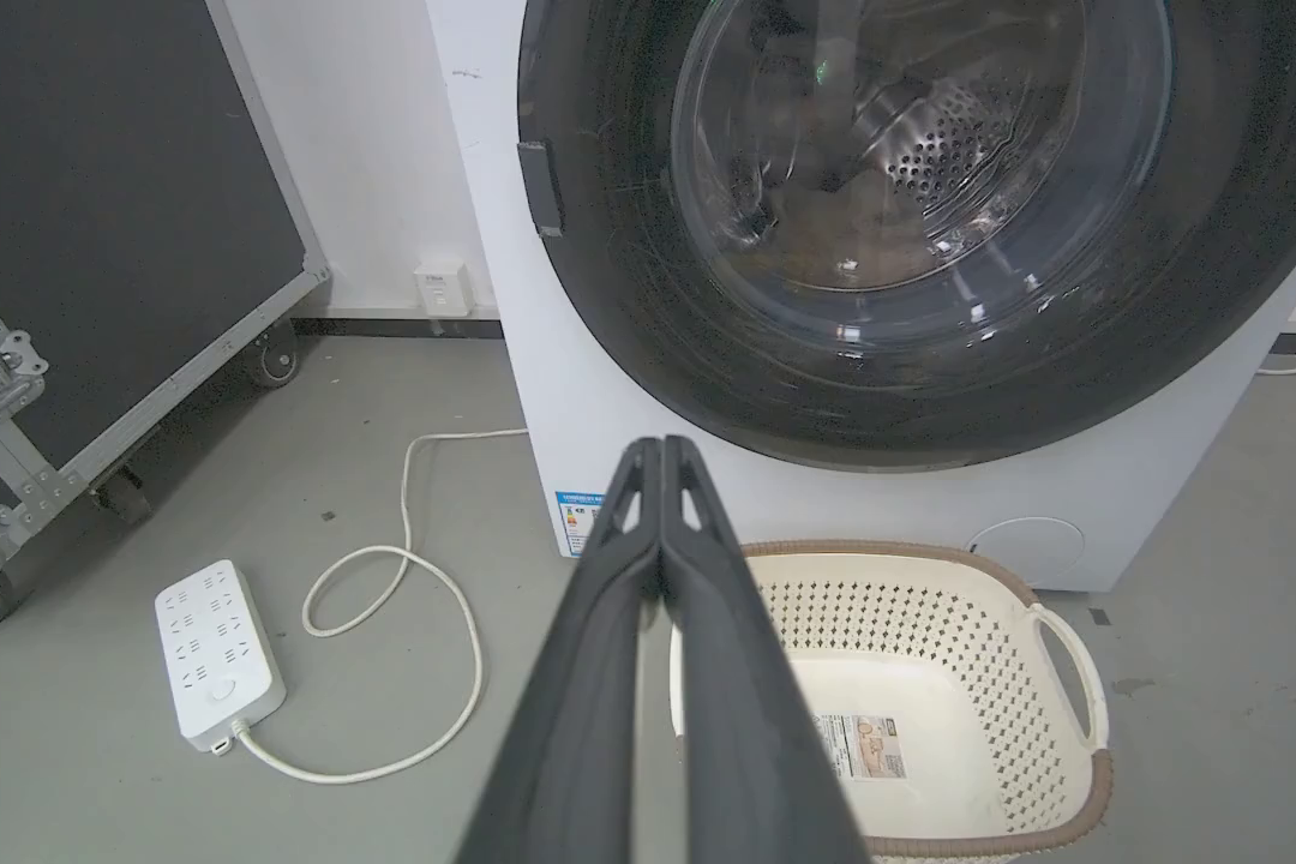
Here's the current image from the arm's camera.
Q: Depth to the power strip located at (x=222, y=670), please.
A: ~61.9 centimeters
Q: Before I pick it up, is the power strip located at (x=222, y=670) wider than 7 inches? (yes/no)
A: No
